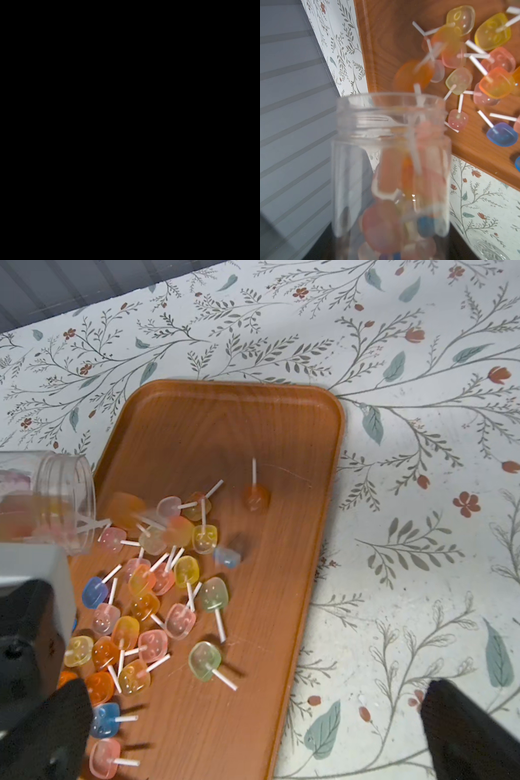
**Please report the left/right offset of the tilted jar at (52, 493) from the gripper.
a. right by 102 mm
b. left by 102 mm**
b

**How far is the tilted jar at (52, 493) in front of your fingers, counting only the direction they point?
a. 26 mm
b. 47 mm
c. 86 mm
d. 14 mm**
c

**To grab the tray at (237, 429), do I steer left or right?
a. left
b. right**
a

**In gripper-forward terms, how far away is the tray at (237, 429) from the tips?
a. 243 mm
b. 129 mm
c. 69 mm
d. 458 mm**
a

